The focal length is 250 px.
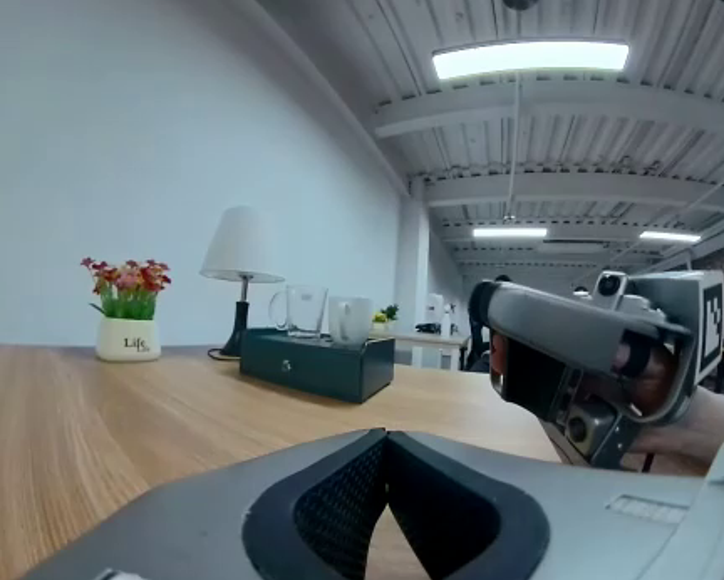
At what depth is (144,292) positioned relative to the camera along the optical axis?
384 millimetres

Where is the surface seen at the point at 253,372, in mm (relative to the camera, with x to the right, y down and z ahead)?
(-188, 143, 409)

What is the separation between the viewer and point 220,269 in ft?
1.72

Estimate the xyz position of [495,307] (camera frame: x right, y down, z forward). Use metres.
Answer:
(0.061, 0.008, 0.108)

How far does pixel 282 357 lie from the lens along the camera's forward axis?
0.38 meters

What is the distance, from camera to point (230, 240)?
54.7 centimetres

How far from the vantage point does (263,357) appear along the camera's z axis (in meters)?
0.40

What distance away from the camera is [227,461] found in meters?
0.16

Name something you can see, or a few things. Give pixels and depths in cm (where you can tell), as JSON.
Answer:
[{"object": "glass cup", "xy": [297, 310]}, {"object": "mug", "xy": [349, 317], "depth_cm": 39.1}, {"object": "box", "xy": [315, 364], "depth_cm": 35.4}]

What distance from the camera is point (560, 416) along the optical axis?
0.440 feet

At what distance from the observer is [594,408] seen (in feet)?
0.37
